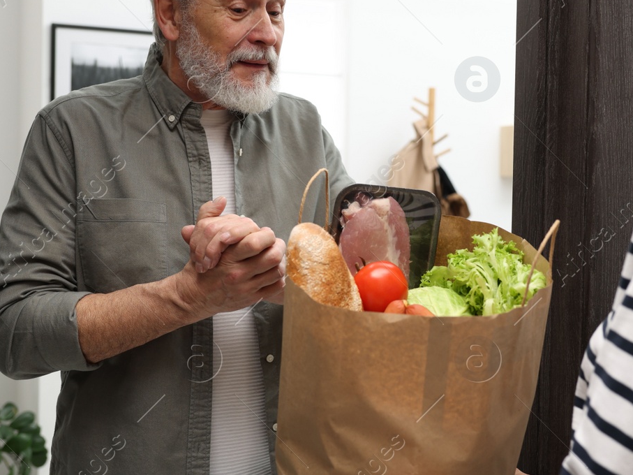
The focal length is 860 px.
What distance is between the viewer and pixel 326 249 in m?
0.87

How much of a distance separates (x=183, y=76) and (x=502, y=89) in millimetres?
3602

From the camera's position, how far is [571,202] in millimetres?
1249

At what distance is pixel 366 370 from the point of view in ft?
2.60

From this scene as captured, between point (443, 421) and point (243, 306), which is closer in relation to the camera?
point (443, 421)

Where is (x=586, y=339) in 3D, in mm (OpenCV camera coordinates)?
(396, 149, 1247)

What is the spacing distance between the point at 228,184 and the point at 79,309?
12.7 inches

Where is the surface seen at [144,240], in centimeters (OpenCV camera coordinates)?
(-25, 0, 125)

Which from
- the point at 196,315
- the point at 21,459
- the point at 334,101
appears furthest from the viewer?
the point at 334,101

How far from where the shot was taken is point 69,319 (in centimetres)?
114

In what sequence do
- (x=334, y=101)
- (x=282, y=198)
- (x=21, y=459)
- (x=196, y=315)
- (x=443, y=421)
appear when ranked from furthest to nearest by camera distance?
(x=334, y=101) > (x=21, y=459) > (x=282, y=198) > (x=196, y=315) > (x=443, y=421)

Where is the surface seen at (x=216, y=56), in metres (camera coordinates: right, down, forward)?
(-0.15, -0.28, 1.31)

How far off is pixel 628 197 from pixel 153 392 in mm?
736

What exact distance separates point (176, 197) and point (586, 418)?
0.81 metres

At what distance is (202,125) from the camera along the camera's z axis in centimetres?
135

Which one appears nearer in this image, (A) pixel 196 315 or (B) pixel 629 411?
(B) pixel 629 411

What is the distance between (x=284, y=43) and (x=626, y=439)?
3.72m

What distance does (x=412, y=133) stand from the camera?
423cm

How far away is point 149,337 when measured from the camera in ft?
3.78

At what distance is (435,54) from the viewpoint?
425 centimetres

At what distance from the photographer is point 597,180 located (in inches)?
48.0

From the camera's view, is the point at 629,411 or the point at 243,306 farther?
the point at 243,306

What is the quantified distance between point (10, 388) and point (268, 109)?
221 centimetres
